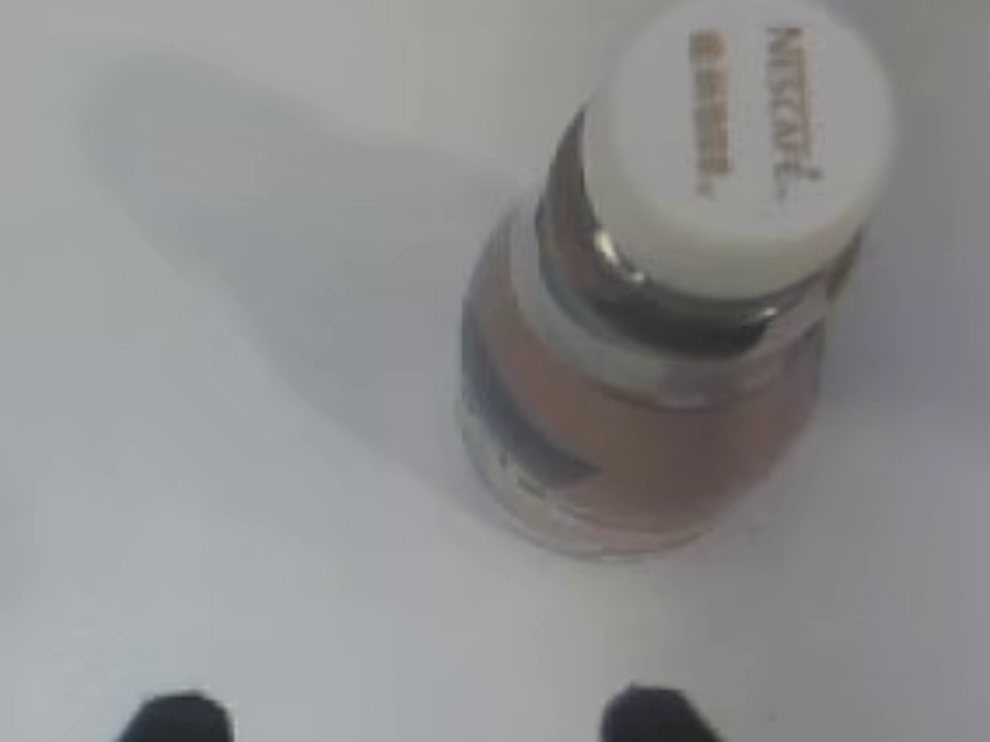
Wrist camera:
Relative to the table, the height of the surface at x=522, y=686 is 0 inches.
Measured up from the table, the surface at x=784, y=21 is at 7 inches.
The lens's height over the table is 13 inches.
